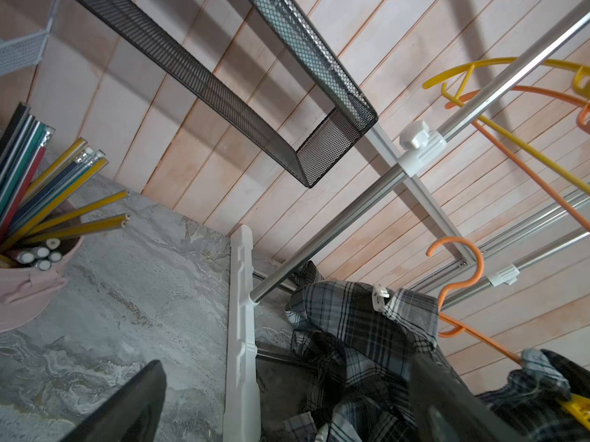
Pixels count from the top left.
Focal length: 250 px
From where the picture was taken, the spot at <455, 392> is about 7.2cm away.
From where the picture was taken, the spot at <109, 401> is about 6.5cm away.
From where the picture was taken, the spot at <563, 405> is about 23.6cm away.
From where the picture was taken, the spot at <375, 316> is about 31.6cm away.
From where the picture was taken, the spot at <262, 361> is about 43.2cm away.
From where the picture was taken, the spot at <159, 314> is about 35.6cm away.
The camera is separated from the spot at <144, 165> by 44.7cm.
